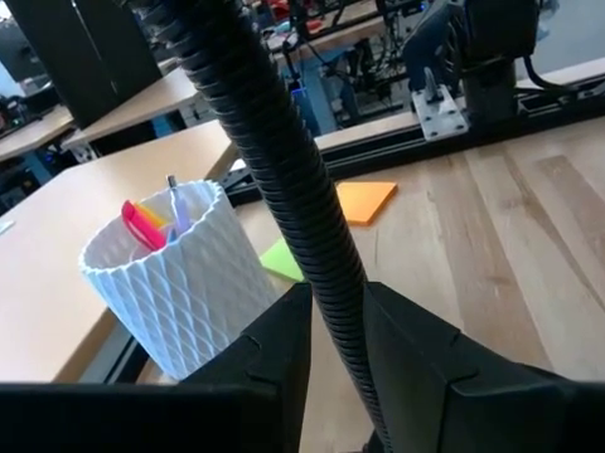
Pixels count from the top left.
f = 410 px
1. How far does the camera sit from the tabletop near (555, 239) in centimetres? Roughly is fine.
32
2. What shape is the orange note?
The orange note is a flat square.
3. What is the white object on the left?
A textured cup holding pens
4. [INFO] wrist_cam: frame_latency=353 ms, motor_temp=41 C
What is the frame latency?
353 ms
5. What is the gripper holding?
Nothing clearly; a black ribbed tube passes by its fingers
6. Using depth, how far is the green note near (281, 262) from the orange note near (364, 199) in centimetres? Roughly is fine.
12
7. What depth would a depth sensor at the camera report for the orange note near (364, 199) in centimetres? Roughly is fine.
46
